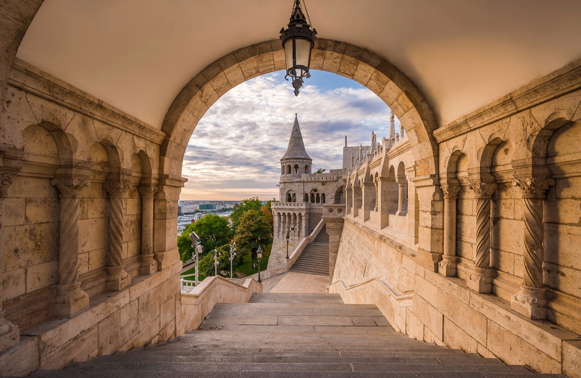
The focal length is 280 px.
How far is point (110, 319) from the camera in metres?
3.14

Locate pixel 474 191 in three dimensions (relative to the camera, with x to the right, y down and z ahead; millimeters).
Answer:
(2317, 34, 3527)

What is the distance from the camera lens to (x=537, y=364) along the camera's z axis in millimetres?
2480

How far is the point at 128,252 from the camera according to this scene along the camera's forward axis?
12.9 ft

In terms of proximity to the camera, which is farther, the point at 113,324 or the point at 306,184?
the point at 306,184

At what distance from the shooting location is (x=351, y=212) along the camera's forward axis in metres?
15.6

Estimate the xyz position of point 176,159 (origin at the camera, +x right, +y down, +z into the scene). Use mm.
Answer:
(-1935, -507, 4766)

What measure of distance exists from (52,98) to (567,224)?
4.77 m

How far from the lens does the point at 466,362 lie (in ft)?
9.29

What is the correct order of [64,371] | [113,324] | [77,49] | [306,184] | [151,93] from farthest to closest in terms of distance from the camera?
1. [306,184]
2. [151,93]
3. [113,324]
4. [77,49]
5. [64,371]

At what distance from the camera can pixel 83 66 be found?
109 inches

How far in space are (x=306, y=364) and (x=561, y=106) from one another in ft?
10.3

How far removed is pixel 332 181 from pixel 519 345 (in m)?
33.2

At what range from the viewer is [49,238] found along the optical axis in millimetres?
2693

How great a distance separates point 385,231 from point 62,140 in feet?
26.1

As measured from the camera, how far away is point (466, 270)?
12.2 ft

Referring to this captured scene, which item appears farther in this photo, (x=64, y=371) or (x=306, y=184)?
(x=306, y=184)

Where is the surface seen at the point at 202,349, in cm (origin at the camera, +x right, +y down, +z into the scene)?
(-105, 190, 332)

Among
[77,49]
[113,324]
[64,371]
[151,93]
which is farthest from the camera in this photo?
[151,93]

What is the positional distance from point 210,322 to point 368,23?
585 centimetres

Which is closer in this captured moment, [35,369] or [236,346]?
[35,369]

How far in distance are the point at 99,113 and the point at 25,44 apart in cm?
93

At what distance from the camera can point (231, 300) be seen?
25.0 ft
